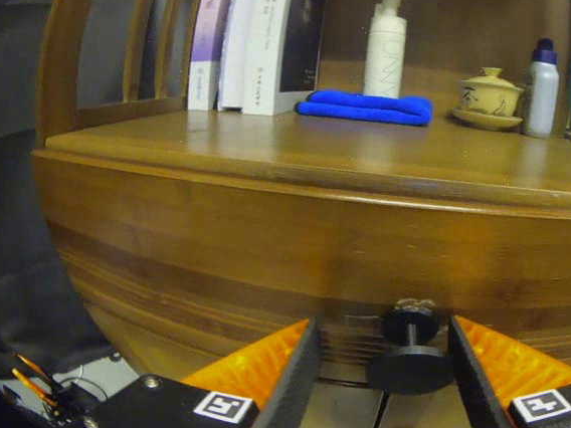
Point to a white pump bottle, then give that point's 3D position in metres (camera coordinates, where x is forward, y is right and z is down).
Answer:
[385, 46], at (0.304, 0.098, -0.210)

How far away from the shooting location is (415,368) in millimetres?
111

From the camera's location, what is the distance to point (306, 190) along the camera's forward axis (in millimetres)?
136

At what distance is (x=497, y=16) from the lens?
31.0cm

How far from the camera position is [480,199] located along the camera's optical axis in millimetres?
117

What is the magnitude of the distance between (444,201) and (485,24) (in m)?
0.413

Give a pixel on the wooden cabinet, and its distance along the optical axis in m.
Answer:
(153, 250), 0.178 m

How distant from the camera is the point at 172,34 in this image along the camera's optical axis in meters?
0.293

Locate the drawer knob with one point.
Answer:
[412, 358]

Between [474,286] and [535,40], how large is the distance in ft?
1.485

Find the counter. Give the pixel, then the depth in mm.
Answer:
(333, 156), 154 mm

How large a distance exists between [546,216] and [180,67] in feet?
1.245

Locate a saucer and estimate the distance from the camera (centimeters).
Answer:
(489, 122), 29.1 centimeters

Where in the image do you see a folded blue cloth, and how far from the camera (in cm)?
(366, 108), 30.1 cm

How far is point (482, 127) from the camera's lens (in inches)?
11.92

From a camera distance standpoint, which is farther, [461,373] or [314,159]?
[314,159]

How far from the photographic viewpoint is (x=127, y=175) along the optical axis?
166mm

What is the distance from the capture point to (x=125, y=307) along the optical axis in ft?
0.698

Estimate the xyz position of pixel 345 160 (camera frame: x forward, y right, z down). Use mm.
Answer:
(148, 27, -28)

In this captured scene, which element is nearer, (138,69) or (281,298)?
(281,298)

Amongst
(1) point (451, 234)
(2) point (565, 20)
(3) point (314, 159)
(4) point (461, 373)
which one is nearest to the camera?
(4) point (461, 373)

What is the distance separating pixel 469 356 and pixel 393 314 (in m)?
0.046

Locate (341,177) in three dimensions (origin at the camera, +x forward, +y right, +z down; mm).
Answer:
(132, 22, -17)
